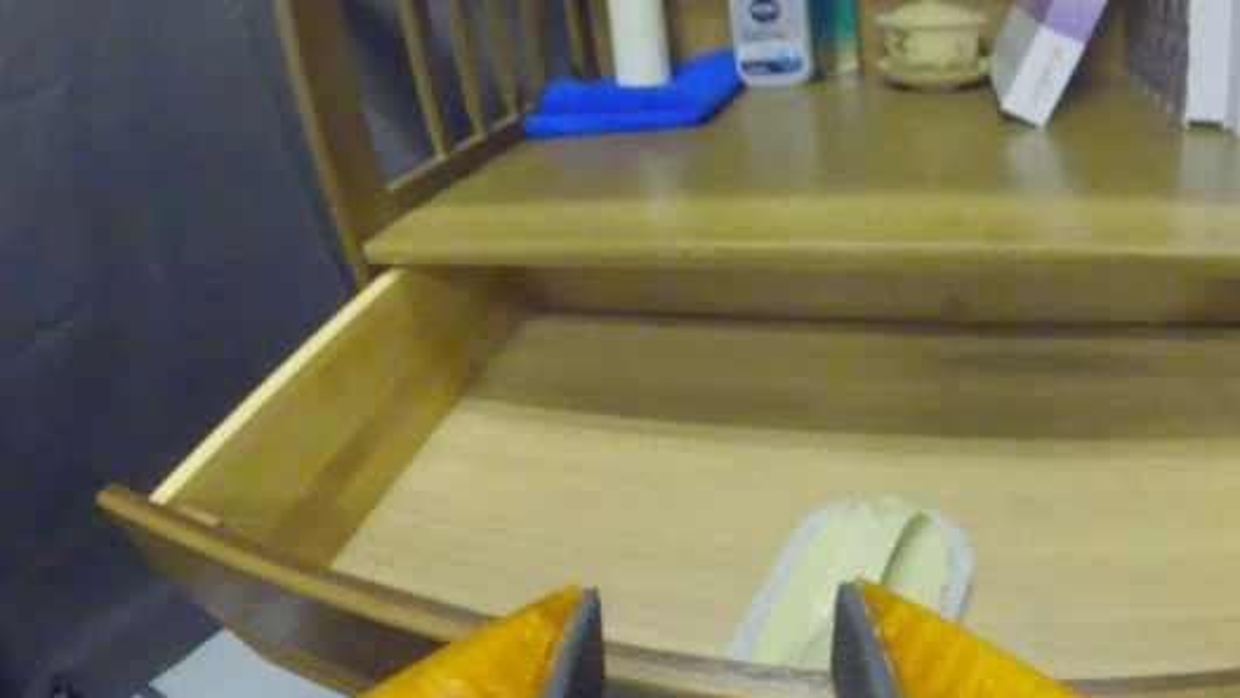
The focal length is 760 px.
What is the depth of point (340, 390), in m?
0.33
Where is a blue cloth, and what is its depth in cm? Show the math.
Position in the image: (583, 109)
Edges: (527, 120), (738, 81)
Apparent span = √((738 - 527)² + (120 - 81)²) = 215 px
Real span ≈ 15.8 cm
Distance = focal length × real span / apparent span = 760 × 15.8 / 215 = 55.9 cm
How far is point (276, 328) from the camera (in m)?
1.09
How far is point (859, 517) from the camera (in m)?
0.27
